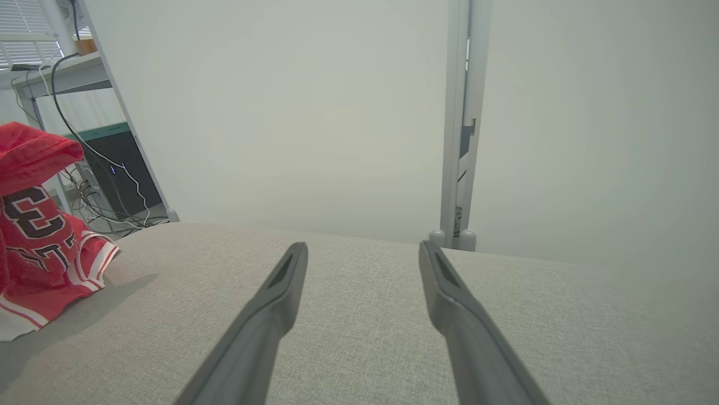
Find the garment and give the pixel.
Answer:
(39,253)

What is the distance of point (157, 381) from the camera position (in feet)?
0.81

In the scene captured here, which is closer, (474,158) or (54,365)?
(54,365)

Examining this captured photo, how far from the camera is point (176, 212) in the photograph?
104.5 centimetres

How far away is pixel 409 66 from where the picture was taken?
1.821 feet

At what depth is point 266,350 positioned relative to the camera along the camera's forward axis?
0.07m

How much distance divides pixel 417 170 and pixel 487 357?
0.62m

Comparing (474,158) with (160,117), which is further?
(160,117)

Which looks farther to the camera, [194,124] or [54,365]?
[194,124]

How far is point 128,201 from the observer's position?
5.672 feet

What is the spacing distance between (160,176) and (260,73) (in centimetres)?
59.4

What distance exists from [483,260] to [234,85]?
0.72 meters

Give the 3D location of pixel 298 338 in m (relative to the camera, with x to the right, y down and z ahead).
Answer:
(-0.058, 0.111, 0.272)

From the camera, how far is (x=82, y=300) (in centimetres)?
36.6

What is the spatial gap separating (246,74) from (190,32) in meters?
0.18

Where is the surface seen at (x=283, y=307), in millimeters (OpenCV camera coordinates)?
(-21, 24, 80)

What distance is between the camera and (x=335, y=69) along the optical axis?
23.94 inches

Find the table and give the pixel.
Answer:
[590,315]

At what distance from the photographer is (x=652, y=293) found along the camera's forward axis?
0.29 m

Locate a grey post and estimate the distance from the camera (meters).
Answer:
[460,141], 0.599 meters
